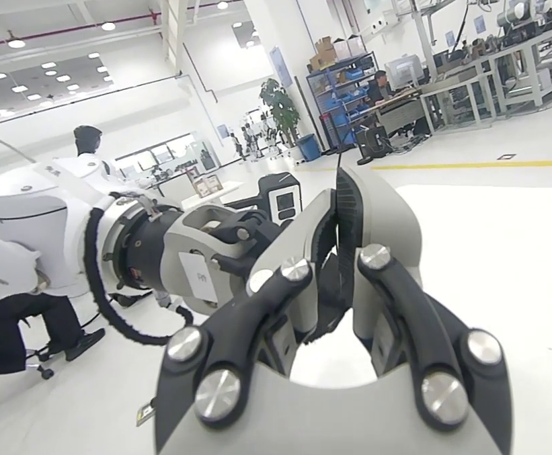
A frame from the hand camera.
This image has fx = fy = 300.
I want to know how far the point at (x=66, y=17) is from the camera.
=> around 252.3 inches
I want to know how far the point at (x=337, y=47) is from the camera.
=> around 166.2 inches
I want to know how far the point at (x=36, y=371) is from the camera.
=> around 106.6 inches
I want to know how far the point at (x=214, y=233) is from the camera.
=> around 7.8 inches
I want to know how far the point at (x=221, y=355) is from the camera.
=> around 2.9 inches
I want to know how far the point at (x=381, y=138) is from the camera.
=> around 157.4 inches
